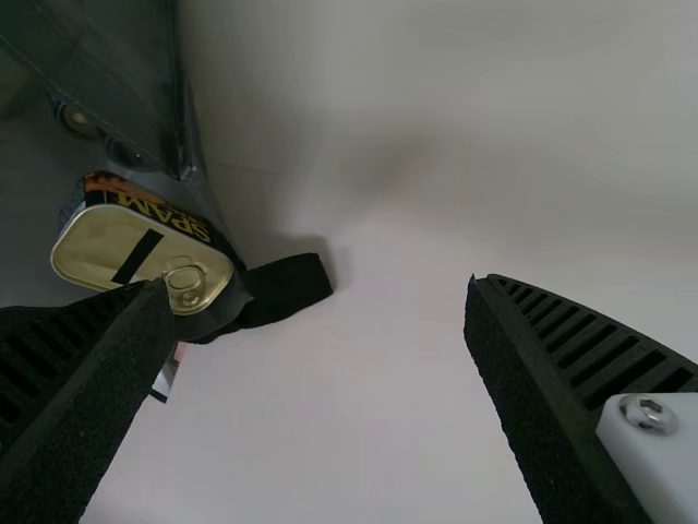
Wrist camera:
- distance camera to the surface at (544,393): 72 mm
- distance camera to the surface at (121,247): 246 mm
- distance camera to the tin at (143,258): 256 mm
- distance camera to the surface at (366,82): 291 mm
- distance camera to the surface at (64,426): 68 mm
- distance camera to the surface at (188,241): 262 mm
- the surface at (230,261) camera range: 281 mm
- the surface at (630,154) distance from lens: 215 mm
